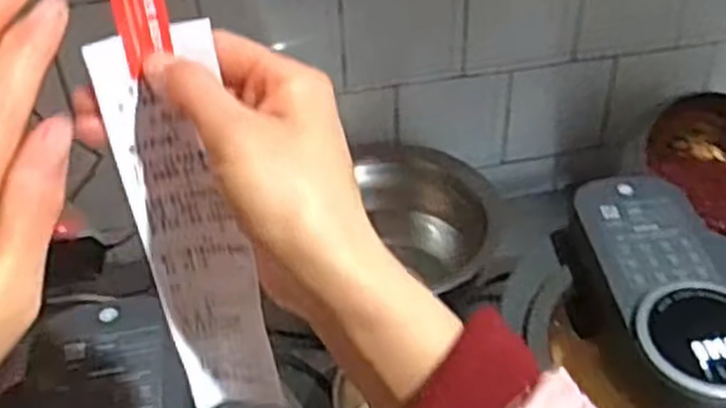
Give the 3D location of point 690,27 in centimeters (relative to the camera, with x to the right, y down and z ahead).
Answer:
(45.1, -24.3, 103.6)

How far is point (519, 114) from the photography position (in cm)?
107.5

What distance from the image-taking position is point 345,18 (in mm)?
913

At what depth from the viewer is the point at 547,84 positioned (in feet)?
3.484

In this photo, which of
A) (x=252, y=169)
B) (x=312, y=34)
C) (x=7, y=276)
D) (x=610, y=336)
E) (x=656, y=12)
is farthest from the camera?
(x=656, y=12)

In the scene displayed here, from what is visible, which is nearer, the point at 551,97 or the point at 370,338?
the point at 370,338

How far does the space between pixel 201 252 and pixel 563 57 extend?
2.540ft

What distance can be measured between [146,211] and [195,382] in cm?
8.8

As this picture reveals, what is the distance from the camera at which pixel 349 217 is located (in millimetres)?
319

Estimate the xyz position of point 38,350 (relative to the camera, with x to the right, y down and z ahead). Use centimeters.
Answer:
(-25.7, 11.6, 67.1)

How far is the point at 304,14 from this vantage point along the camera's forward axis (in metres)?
0.900

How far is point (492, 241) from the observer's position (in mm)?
929

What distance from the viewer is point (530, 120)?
1.088 m

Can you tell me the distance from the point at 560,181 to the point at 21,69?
3.197 ft

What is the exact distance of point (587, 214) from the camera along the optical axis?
2.536 feet

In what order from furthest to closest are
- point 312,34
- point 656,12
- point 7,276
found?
1. point 656,12
2. point 312,34
3. point 7,276

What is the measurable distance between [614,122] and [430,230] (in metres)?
0.348

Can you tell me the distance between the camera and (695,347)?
639 millimetres

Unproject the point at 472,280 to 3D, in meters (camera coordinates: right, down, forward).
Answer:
(0.129, 0.090, 0.929)

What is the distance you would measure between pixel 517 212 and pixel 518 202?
16 millimetres

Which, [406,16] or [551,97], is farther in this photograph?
[551,97]

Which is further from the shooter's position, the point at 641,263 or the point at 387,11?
the point at 387,11

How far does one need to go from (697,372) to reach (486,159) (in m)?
0.529
